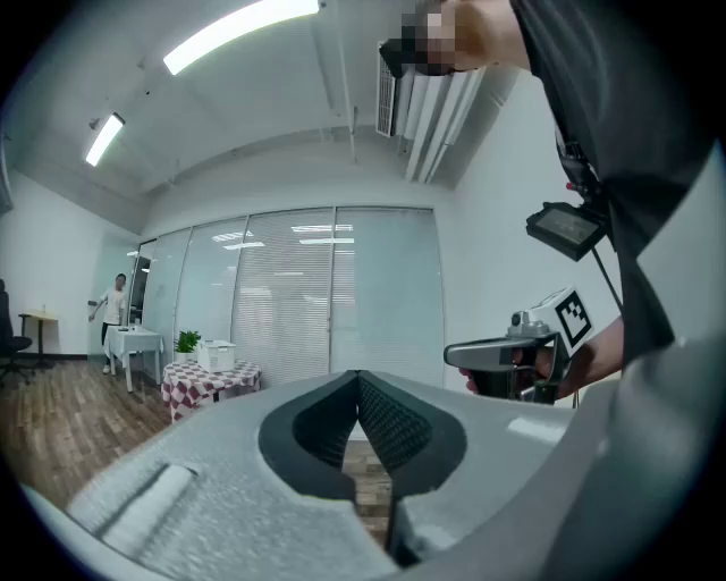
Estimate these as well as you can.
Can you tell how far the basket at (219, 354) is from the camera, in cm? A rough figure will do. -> 108
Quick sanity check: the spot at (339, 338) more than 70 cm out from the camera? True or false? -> True.
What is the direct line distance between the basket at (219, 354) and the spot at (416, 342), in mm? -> 1701
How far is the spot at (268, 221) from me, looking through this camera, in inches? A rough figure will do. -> 72
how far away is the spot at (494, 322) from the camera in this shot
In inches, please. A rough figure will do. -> 45
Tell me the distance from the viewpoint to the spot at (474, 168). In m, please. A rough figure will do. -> 1.30
